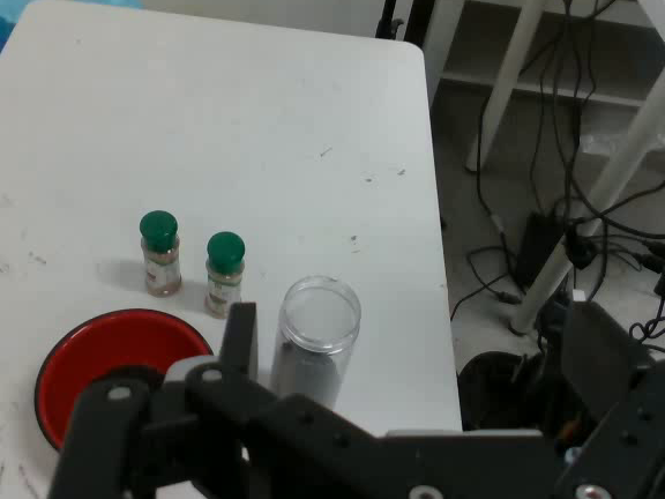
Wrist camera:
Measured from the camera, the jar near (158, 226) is 67.4 centimeters away.
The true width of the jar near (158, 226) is 3.4 centimeters.
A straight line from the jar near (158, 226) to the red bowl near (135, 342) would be 11.3 centimeters long.
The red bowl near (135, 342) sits 67.3 centimeters from the camera.
